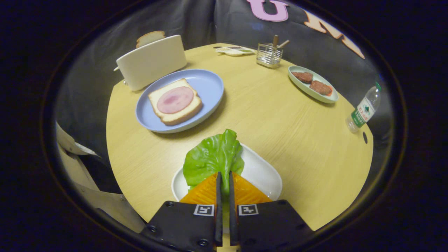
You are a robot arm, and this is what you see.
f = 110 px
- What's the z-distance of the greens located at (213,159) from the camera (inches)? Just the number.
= 6.1
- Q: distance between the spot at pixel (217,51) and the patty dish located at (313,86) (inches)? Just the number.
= 19.0
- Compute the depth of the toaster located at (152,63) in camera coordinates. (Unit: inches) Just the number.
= 9.0
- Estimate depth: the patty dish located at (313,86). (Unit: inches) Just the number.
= 10.1
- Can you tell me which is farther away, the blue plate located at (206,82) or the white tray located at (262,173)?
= blue plate
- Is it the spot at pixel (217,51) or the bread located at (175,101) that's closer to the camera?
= bread located at (175,101)
